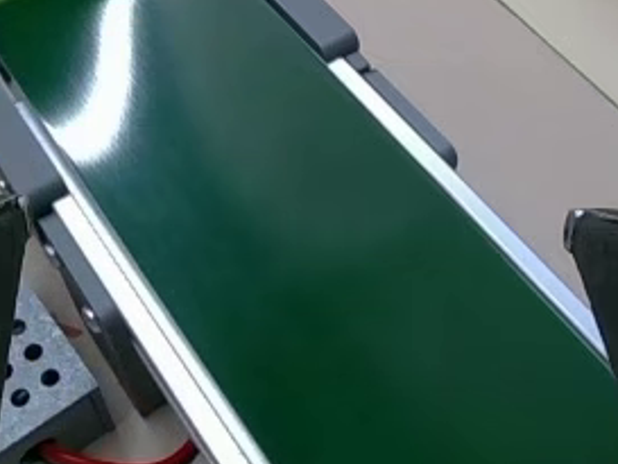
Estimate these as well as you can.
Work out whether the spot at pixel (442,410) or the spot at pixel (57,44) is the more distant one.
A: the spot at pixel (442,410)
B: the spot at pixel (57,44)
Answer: B
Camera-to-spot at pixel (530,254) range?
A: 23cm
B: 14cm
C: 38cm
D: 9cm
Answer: A
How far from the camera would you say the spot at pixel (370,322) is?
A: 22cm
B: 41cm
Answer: A
